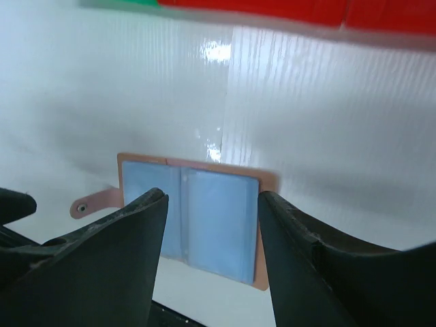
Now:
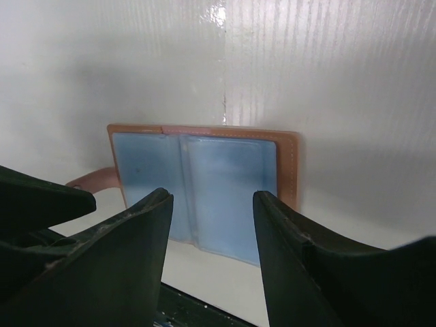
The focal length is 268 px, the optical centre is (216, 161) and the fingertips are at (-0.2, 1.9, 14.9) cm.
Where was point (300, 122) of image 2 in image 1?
[278, 165]
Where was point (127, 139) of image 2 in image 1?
[134, 167]
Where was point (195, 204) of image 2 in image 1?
[189, 225]
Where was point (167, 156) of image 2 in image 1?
[168, 184]
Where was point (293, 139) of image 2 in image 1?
[272, 177]
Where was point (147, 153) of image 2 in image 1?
[151, 180]
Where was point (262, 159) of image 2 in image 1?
[247, 191]
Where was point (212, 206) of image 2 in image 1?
[204, 228]
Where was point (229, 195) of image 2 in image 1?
[219, 219]
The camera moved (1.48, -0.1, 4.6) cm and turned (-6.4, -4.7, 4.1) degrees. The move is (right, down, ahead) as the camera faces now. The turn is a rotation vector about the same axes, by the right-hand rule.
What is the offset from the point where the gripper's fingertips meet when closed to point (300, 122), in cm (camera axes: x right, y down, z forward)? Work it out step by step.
In image 1: (278, 165)
Lens distortion: small
Without the rotation = (278, 165) rotated by (6.4, 4.7, -4.1) degrees = (301, 129)
Shift in y = 129 - 122 = 7 px, too small to triangulate
Depth: about 15.5 cm
Right of the camera = (x - centre x) * depth / focal length = (300 - 216) * 15.5 / 268 = 4.9 cm
Down from the camera = (y - centre y) * depth / focal length = (122 - 161) * 15.5 / 268 = -2.3 cm
From the fingertips = (right, down, depth) - fingertips = (4.9, -2.3, 15.5) - (-0.2, 1.9, 14.9) = (5.1, -4.2, 0.6) cm
Between the fingers? no
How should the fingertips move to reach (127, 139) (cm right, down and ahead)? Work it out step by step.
In image 1: (134, 167)
Lens distortion: small
Without the rotation = (134, 167) rotated by (6.4, 4.7, -4.1) degrees = (157, 142)
Shift in x = 157 - 127 = 30 px
Pixels from centre = 157 - 216 = -59 px
Depth = (focal length * move right - pixels from centre * move ahead) / shift = (268 * 1.48 - (-59) * 4.6) / 30 = (396.64 - (-271.4)) / 30 = 668.04 / 30 = 22.3 cm
Right of the camera = (x - centre x) * depth / focal length = (127 - 216) * 22.3 / 268 = -7.4 cm
Down from the camera = (y - centre y) * depth / focal length = (139 - 161) * 22.3 / 268 = -1.8 cm
From the fingertips = (right, down, depth) - fingertips = (-7.4, -1.8, 22.3) - (-0.2, 1.9, 14.9) = (-7.2, -3.7, 7.4) cm
Between the fingers? no
